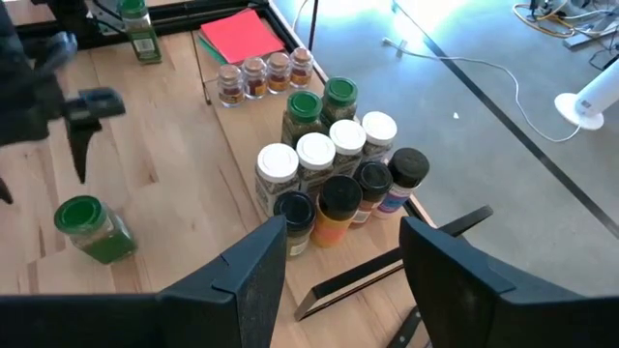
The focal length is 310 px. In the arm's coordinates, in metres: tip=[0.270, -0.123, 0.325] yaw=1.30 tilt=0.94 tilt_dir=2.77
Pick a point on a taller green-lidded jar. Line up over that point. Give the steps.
Taller green-lidded jar: at (87, 220)
Going straight down, the gripper lands at: (285, 335)
Offset right in the image ≈ -0.222 m
Offset up in the image ≈ 0.094 m
Image right, in the arm's axes = (cos(yaw), sin(yaw)) = (cos(1.30), sin(1.30)) = (0.267, 0.964)
Image up, in the arm's axes = (-sin(yaw), cos(yaw)) = (-0.964, 0.267)
Move = offset right · image right + offset up · image up = -0.222 · (0.267, 0.964) + 0.094 · (-0.964, 0.267) = (-0.150, -0.189) m
Goal = tip + move = (0.270, -0.123) + (-0.150, -0.189) = (0.120, -0.312) m
Distance to move = √((-0.150)² + (-0.189)²) = 0.241 m
Lined up to begin with (within 0.02 m)? 0.241 ≥ 0.02, so no
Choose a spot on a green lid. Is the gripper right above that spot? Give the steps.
Green lid: at (304, 101)
Going straight down, the gripper lands at: (285, 335)
Offset right in the image ≈ 0.000 m
Offset up in the image ≈ 0.247 m
Image right, in the arm's axes = (cos(yaw), sin(yaw)) = (cos(1.30), sin(1.30)) = (0.267, 0.964)
Image up, in the arm's axes = (-sin(yaw), cos(yaw)) = (-0.964, 0.267)
Move = offset right · image right + offset up · image up = 0.000 · (0.267, 0.964) + 0.247 · (-0.964, 0.267) = (-0.238, 0.066) m
Goal = tip + move = (0.270, -0.123) + (-0.238, 0.066) = (0.032, -0.057) m
Distance to move = √((-0.238)² + 0.066²) = 0.247 m
Lined up (within 0.02 m)? 0.247 ≥ 0.02, so no
